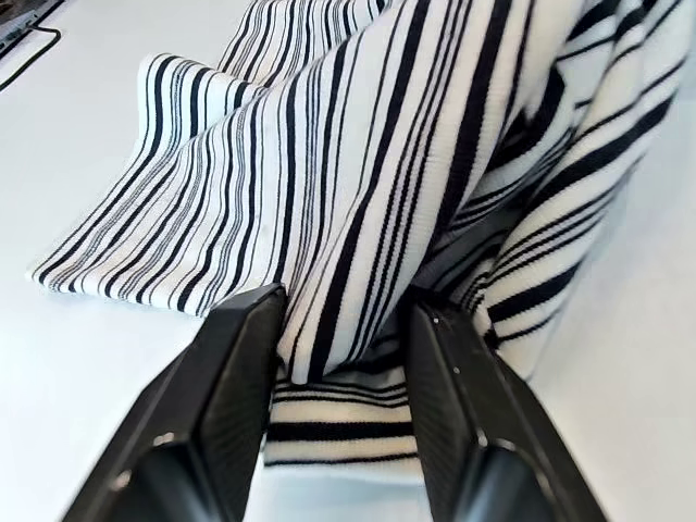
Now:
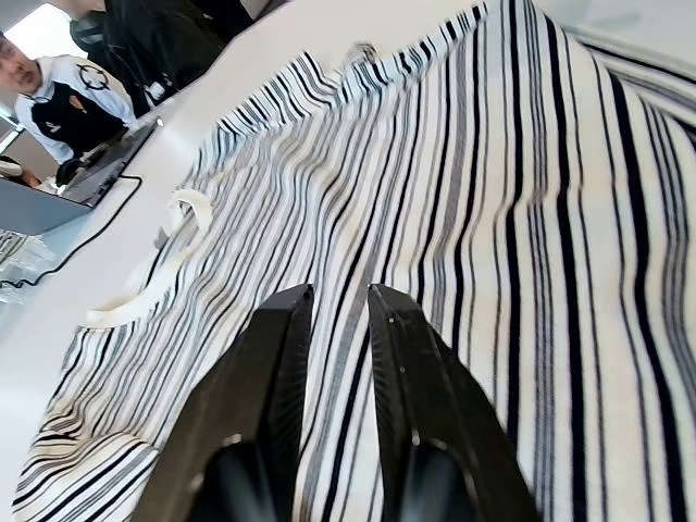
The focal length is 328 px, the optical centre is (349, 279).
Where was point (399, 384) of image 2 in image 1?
on the gripper
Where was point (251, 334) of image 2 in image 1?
on the gripper
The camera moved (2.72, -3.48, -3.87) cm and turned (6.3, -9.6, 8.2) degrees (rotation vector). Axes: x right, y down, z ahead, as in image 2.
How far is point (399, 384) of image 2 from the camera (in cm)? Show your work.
In image 1: it moves with the camera, so can't triangulate
Depth by eye: about 6.0 cm
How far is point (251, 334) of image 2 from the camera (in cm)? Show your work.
In image 1: it moves with the camera, so can't triangulate
Depth by eye: about 6.9 cm
